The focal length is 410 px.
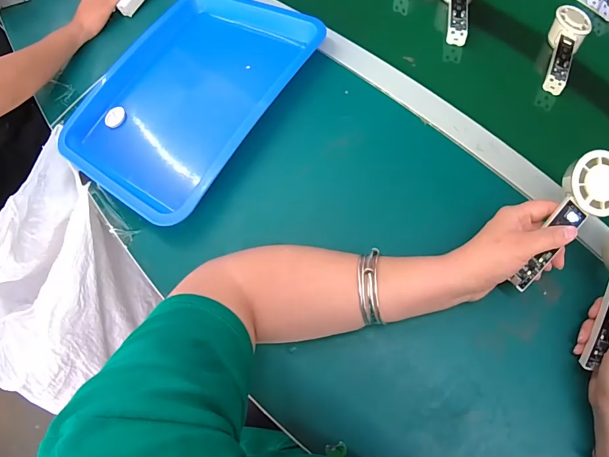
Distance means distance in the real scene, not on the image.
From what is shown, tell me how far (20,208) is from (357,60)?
493mm

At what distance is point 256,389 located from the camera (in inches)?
14.40

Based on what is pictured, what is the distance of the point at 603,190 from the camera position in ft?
0.925

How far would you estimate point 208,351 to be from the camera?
0.246 meters

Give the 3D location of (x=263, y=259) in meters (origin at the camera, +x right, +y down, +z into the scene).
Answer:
(-0.035, 0.026, 0.343)

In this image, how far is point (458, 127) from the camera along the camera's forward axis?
442 mm

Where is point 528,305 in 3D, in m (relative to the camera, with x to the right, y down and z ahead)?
(0.223, 0.081, 0.359)

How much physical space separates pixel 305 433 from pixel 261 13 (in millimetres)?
530

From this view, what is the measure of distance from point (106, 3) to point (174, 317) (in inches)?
23.54

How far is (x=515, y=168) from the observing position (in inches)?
16.29

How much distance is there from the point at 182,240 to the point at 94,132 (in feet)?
0.727

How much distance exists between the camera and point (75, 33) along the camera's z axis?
1.849 feet

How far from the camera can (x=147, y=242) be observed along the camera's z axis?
44.2cm

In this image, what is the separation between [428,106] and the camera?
0.456 m

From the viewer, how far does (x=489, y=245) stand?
1.063 feet

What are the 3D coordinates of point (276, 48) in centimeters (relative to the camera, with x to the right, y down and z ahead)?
(-4.2, -24.2, 51.2)

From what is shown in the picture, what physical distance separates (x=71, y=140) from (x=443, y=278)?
1.661ft

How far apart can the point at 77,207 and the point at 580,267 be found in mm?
608
